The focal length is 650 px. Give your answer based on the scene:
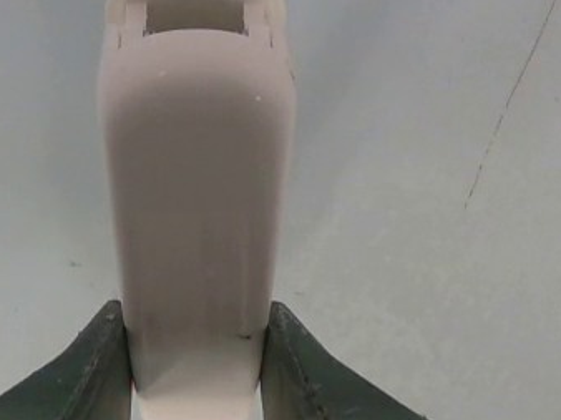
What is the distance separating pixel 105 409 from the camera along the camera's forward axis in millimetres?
98

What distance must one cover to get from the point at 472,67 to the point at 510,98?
13mm

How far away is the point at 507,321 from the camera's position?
7.61 inches

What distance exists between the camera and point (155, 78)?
0.286 ft

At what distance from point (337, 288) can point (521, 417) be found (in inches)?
2.73

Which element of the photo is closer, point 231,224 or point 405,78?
point 231,224

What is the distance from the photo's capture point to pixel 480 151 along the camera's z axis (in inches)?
7.21

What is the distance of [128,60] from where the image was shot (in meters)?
0.088

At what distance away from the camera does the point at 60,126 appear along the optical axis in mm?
175

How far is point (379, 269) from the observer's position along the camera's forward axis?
0.188 m

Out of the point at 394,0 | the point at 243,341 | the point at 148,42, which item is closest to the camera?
the point at 148,42

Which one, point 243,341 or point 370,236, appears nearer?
point 243,341

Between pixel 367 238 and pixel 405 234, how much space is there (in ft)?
0.035

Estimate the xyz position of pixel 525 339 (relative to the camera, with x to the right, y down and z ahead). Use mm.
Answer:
(70, 38, 195)

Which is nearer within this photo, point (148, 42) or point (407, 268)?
point (148, 42)

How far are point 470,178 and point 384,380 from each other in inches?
2.51

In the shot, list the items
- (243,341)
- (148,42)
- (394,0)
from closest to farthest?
(148,42) < (243,341) < (394,0)

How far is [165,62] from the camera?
8.7 cm

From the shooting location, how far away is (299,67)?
17.6cm

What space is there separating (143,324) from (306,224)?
0.073 meters

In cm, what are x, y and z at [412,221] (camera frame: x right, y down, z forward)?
(3.6, 0.3, 18.6)

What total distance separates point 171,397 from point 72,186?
0.237 feet

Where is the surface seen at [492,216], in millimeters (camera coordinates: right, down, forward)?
(58, 2, 187)
